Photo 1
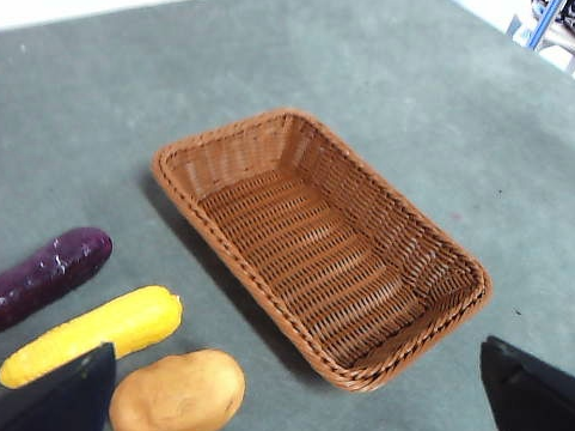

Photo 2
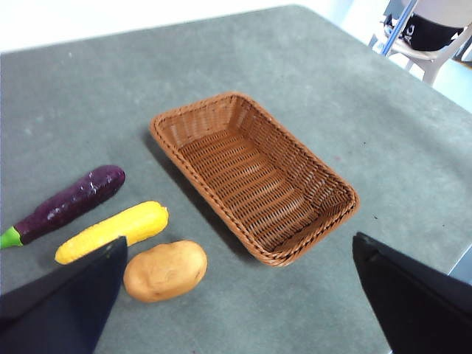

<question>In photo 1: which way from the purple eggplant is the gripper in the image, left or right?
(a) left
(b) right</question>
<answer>b</answer>
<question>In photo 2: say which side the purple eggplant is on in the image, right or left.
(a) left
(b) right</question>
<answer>a</answer>
